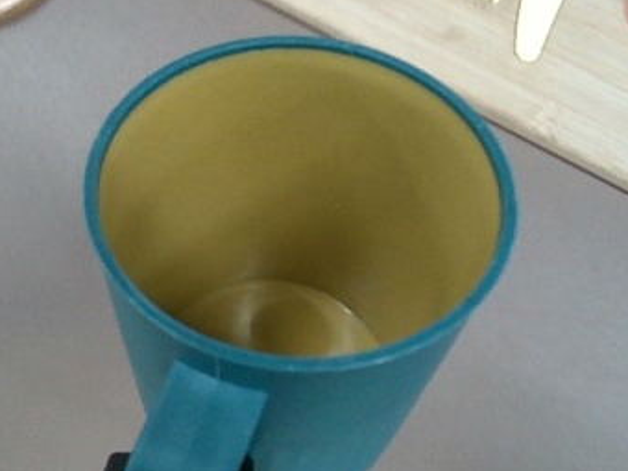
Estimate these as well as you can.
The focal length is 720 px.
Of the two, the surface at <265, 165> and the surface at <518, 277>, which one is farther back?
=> The surface at <518, 277>.
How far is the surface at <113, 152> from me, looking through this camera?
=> About 14.9 cm.
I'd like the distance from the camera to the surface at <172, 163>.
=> About 17.2 cm.
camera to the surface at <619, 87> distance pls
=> About 40.7 cm.
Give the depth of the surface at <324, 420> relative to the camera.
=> About 14.0 cm.
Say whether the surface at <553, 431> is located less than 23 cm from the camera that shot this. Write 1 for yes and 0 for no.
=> 0
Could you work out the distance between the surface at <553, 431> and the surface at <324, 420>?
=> About 30.0 cm.
